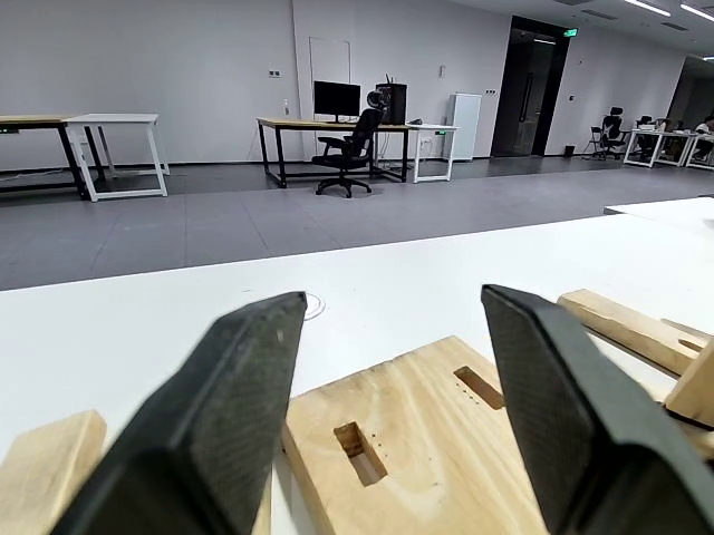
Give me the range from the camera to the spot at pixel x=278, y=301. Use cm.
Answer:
8.5
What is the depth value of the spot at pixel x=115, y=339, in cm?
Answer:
30.0
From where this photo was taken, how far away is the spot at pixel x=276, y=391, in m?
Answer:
0.077
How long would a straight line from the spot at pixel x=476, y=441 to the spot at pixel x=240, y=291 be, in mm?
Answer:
293
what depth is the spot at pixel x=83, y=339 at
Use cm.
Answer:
29.7
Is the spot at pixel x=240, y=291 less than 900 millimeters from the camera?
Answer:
yep
